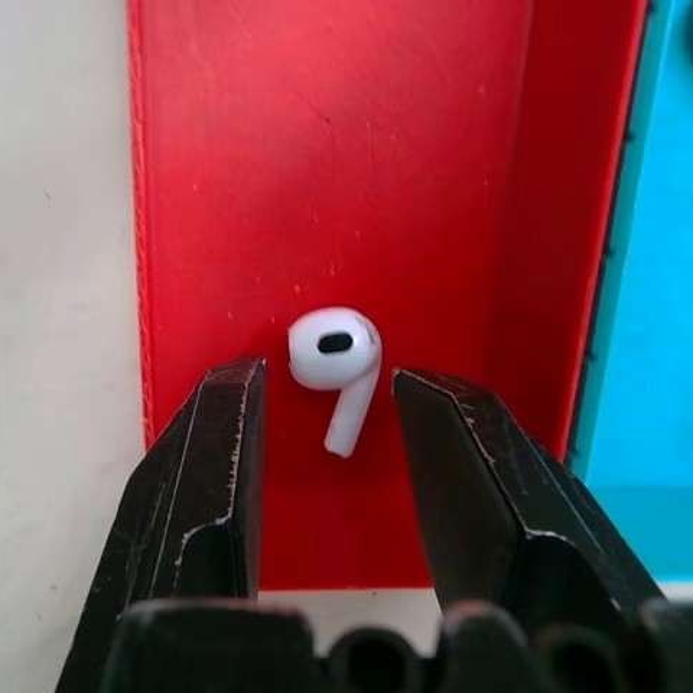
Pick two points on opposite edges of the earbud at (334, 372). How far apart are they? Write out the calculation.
Actual size ≈ 2.9 cm
Endpoints: (334, 308), (334, 454)
Apparent size = 454 − 308 = 146 px
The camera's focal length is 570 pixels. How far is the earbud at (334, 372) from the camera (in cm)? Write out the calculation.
Distance = focal length × actual size / apparent size = 570 × 2.9 / 146 = 11.3 cm
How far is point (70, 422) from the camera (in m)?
0.112
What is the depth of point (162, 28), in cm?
9.7
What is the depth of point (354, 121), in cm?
10.2
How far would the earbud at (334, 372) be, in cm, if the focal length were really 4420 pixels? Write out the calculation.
Distance = focal length × actual size / apparent size = 4420 × 2.9 / 146 = 87.8 cm
